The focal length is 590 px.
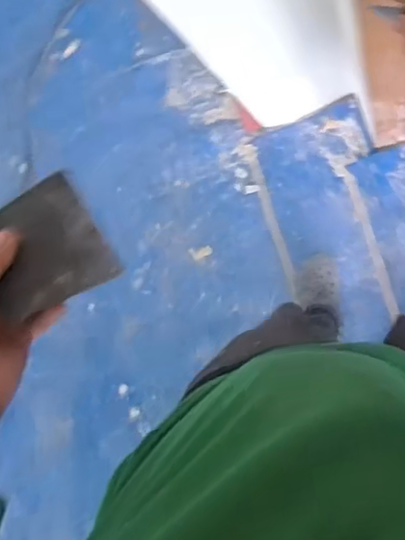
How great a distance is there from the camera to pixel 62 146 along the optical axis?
1700 millimetres

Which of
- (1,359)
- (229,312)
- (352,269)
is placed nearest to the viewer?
(1,359)

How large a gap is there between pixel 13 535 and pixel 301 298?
33.37 inches

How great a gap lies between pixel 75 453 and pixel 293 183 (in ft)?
2.778

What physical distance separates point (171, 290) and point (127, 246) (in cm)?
16.0

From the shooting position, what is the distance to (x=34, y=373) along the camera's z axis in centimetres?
157.6

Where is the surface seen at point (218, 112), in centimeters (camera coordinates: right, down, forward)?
(4.4, -41.6, 153.3)

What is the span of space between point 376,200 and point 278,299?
0.358 metres

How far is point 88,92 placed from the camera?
167.9cm

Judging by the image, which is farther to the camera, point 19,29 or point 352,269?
point 19,29

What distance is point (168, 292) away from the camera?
159.9 cm

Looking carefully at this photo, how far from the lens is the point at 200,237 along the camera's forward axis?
1.567 metres

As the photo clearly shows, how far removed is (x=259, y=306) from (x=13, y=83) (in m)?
0.920

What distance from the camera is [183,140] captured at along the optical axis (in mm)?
1565

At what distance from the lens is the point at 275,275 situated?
1516mm

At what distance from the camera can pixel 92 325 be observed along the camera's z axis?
1.614 metres

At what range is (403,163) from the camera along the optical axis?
1.376 meters

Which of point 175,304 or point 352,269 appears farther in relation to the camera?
point 175,304

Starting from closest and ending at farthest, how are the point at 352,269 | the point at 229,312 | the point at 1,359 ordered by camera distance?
the point at 1,359
the point at 352,269
the point at 229,312

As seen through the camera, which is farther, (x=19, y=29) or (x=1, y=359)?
(x=19, y=29)

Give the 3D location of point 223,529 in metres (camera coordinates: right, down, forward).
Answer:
(0.014, 0.131, 0.326)

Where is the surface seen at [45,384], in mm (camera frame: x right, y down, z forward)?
(-362, 265, 1591)

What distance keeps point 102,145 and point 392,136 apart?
76.9 centimetres
